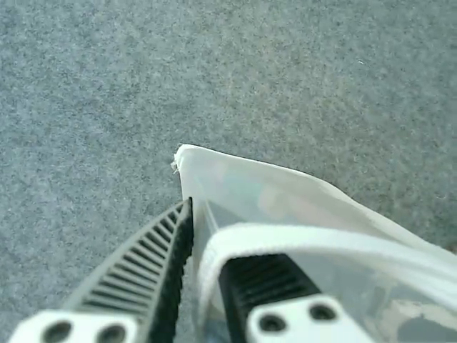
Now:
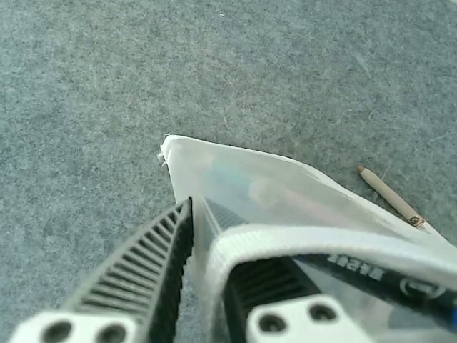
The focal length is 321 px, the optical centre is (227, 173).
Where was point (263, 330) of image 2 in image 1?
on the gripper
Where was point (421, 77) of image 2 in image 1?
out of view
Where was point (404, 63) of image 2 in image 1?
out of view
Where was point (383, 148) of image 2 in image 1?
out of view
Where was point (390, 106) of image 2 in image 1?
out of view
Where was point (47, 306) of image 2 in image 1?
hidden
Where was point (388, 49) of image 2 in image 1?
out of view
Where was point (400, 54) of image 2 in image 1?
out of view
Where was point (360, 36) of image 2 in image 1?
out of view
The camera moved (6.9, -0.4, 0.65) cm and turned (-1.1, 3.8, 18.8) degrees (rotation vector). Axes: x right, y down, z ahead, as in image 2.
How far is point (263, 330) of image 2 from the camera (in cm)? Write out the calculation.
Match in image 1: it moves with the camera, so can't triangulate
Depth by eye ~ 7.2 cm
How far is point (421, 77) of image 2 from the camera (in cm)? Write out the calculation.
Match in image 1: out of view, so can't triangulate
Depth by eye ~ 31.0 cm
